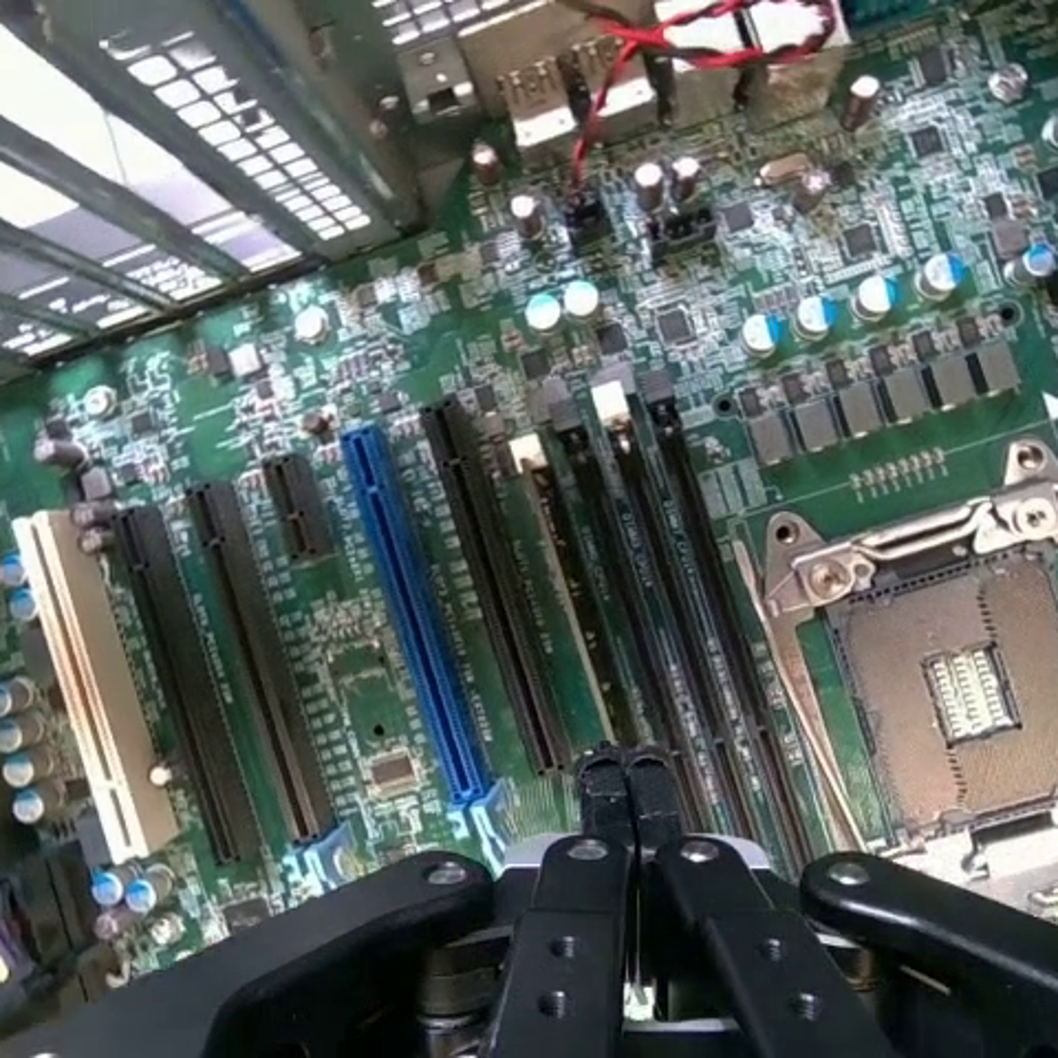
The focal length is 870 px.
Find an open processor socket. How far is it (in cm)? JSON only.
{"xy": [964, 697], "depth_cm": 19.8}
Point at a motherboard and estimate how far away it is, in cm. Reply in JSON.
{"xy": [737, 287], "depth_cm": 20.3}
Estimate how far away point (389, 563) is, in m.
0.202
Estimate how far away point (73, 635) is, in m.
0.206
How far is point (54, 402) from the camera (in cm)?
22.2
